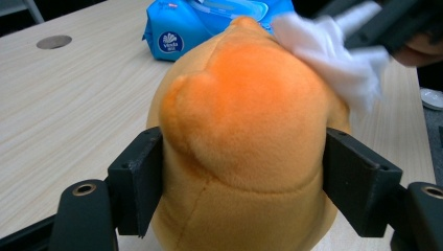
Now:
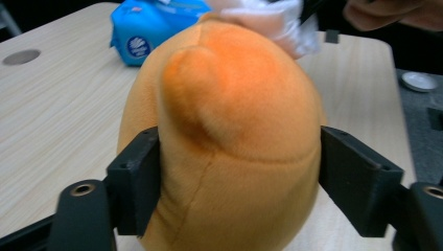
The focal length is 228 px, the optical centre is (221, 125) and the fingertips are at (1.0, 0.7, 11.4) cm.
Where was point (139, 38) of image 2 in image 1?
[172, 34]
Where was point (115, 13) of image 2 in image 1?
[151, 7]
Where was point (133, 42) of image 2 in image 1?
[165, 37]
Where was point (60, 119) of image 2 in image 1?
[92, 106]
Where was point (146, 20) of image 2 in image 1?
[181, 17]
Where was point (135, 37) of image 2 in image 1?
[168, 32]
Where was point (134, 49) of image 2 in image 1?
[166, 44]
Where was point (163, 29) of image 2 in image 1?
[197, 28]
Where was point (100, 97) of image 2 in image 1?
[131, 88]
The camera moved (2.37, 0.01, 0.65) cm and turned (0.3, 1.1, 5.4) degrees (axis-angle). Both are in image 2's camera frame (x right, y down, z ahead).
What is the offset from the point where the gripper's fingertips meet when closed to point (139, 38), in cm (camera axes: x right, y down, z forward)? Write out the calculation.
Match in image 1: (172, 34)
Lens distortion: small
Without the rotation = (172, 34) rotated by (-0.3, -1.1, -5.4) degrees = (159, 40)
Disparity in x = 159 − 139 = 20 px
Pixels from centre = 159 − 221 = -62 px
Depth = (focal length × move right − pixels from centre × move ahead) ÷ disparity = (228 × 2.37 − (-62) × 0.65) ÷ 20 = (540.36 − (-40.3)) ÷ 20 = 580.66 ÷ 20 = 29.0 cm
Right of the camera ≈ -10.5 cm
Down from the camera ≈ -11.2 cm
From the fingertips = (right, down, depth) − fingertips = (-10.5, -11.2, 29.0) − (1.0, 0.7, 11.4) = (-11.5, -11.9, 17.6) cm
Between the fingers? no
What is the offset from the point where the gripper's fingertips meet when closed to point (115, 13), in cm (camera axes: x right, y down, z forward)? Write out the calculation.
Match in image 1: (151, 7)
Lens distortion: small
Without the rotation = (151, 7) rotated by (-0.3, -1.1, -5.4) degrees = (136, 15)
Disparity in x = 136 − 115 = 21 px
Pixels from centre = 136 − 221 = -85 px
Depth = (focal length × move right − pixels from centre × move ahead) ÷ disparity = (228 × 2.37 − (-85) × 0.65) ÷ 21 = (540.36 − (-55.25)) ÷ 21 = 595.61 ÷ 21 = 28.4 cm
Right of the camera ≈ -13.3 cm
Down from the camera ≈ -14.1 cm
From the fingertips = (right, down, depth) − fingertips = (-13.3, -14.1, 28.4) − (1.0, 0.7, 11.4) = (-14.3, -14.8, 17.0) cm
Between the fingers? no
